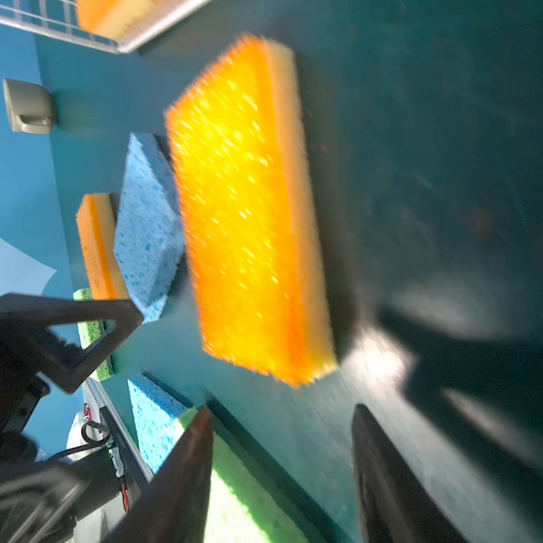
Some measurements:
Would a left-to-right scan of this photo reach the blue sponge at column 148, row 242 before the green sponge at column 244, row 513?
A. no B. yes
B
Turn the picture a full 360 degrees. Is the green sponge at column 244, row 513 now to the right or left of the blue sponge at column 148, row 242?
A. left B. right
B
